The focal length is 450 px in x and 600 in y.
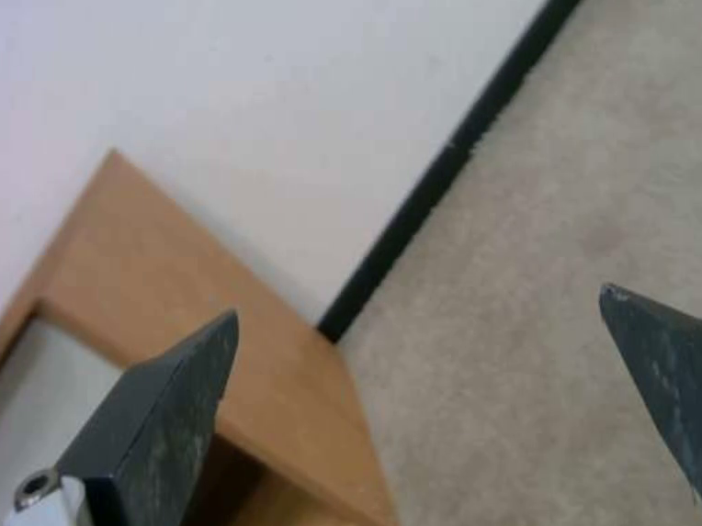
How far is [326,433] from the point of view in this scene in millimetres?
580

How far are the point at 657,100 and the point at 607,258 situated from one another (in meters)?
0.20

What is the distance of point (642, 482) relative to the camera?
0.40 meters

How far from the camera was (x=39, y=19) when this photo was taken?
2.009 feet

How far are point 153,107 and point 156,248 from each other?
0.687 feet

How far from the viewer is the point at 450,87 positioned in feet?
2.66

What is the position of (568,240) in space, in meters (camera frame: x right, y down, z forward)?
(0.297, -0.024, 0.591)

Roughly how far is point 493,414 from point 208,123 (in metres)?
0.53

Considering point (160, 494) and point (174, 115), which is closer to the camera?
point (160, 494)

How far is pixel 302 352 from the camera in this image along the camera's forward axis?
69.2cm

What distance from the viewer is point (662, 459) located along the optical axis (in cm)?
39.5

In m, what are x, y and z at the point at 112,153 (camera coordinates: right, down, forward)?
(-0.326, -0.113, 0.642)

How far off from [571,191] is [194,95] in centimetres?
56.6

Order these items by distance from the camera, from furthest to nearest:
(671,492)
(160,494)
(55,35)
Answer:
1. (55,35)
2. (671,492)
3. (160,494)

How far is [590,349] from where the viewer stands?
0.49 meters

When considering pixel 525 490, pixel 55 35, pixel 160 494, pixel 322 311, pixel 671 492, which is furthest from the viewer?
pixel 322 311

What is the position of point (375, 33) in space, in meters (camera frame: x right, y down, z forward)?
(0.042, -0.286, 0.743)

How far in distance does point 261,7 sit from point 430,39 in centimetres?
28.7

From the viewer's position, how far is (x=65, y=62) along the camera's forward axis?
63.5 centimetres

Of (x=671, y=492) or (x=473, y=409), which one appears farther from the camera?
(x=473, y=409)

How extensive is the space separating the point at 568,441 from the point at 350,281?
471 mm

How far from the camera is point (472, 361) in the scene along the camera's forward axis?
24.08 inches

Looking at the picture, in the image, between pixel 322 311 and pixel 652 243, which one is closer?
pixel 652 243
